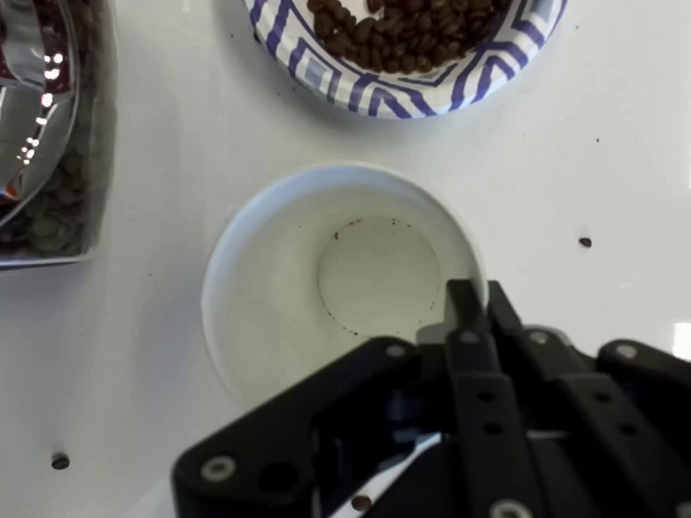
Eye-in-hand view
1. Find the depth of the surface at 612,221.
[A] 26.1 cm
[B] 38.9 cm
[A] 26.1 cm
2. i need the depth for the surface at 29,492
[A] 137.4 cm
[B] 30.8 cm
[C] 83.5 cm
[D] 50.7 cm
[B] 30.8 cm
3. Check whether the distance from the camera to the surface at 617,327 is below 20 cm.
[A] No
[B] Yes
[A] No
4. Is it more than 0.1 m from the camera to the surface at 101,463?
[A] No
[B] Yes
[B] Yes
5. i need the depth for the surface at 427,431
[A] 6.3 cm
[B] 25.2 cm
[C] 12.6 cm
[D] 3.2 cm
[C] 12.6 cm
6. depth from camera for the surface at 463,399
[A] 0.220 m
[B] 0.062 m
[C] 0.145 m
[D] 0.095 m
[D] 0.095 m
